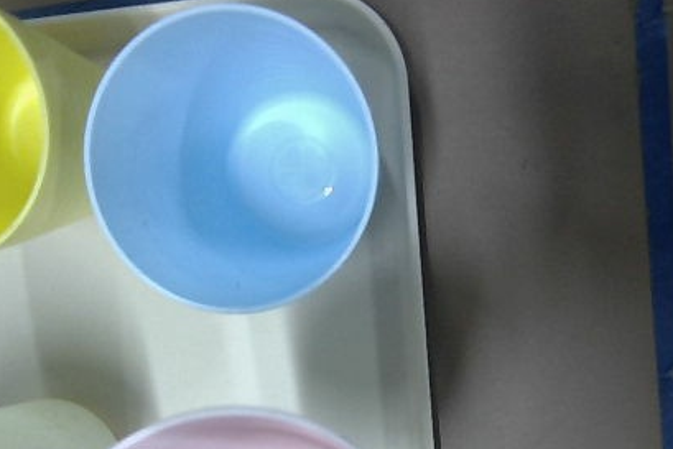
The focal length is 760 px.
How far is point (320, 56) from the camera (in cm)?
19.6
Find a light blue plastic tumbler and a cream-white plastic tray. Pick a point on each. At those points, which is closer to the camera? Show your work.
Light blue plastic tumbler: at (234, 148), depth ≈ 26.7 cm
Cream-white plastic tray: at (48, 316), depth ≈ 29.5 cm
Compare the depths: 26.7 < 29.5
Answer: light blue plastic tumbler
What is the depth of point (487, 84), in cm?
26.1
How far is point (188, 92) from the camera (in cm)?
22.7
